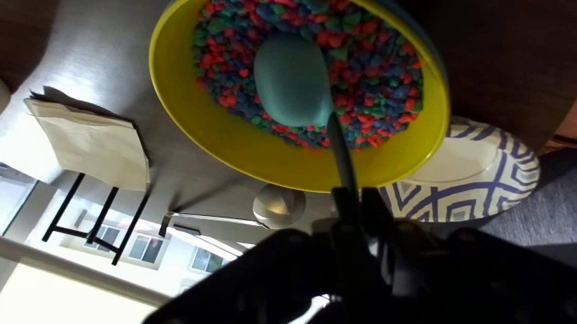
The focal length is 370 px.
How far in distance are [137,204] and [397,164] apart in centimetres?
54.5

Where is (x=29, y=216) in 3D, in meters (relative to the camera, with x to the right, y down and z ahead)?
(-0.713, 0.151, 1.027)

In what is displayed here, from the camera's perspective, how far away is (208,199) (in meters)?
0.593

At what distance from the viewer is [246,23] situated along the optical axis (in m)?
0.222

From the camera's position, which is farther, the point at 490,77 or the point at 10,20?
the point at 10,20

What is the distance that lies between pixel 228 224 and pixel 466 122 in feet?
1.574

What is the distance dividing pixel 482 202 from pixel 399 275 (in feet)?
0.865

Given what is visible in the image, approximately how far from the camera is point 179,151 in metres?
0.479

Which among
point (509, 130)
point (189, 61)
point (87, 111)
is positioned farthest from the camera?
point (87, 111)

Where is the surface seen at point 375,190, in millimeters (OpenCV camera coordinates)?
(38, 12, 161)

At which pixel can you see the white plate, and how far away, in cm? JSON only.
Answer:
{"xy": [470, 181], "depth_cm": 32.8}

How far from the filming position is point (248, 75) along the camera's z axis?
25.5cm

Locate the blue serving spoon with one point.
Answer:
(293, 80)

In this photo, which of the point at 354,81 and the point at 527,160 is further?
the point at 527,160

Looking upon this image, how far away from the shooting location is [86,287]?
1.068 m

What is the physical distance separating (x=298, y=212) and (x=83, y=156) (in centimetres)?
31.8

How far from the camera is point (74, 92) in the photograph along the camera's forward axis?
0.422 metres

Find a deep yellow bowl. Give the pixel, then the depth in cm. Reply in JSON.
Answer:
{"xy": [187, 105], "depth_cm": 27.1}

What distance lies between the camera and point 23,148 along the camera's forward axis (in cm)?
59.8

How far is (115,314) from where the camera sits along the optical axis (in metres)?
1.109
